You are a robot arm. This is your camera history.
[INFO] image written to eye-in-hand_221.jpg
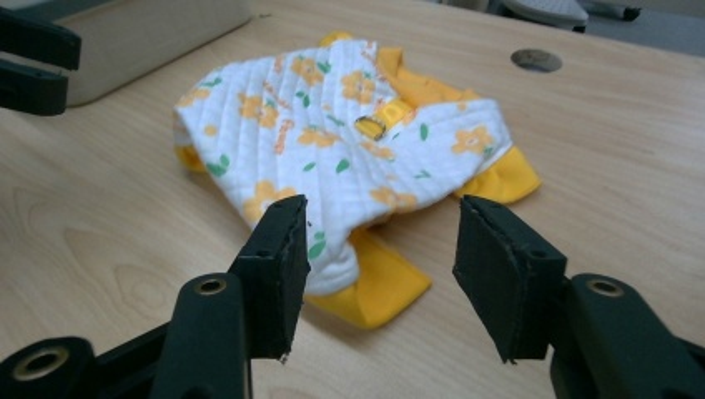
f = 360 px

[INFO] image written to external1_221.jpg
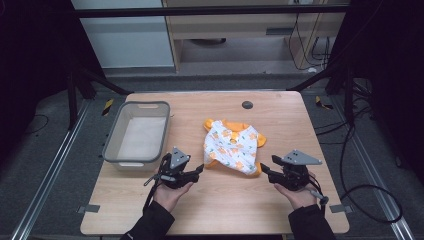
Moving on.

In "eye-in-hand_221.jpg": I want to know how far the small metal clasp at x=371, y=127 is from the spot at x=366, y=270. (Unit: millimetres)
~121 mm
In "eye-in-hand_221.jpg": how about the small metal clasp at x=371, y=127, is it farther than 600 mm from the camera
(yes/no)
no
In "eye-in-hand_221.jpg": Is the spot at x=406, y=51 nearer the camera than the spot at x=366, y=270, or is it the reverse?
the spot at x=366, y=270
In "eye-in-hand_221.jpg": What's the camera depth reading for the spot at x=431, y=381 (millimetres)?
~171 mm
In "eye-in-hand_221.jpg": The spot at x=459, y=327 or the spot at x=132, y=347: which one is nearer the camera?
the spot at x=132, y=347
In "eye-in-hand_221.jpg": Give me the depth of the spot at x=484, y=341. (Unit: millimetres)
~183 mm
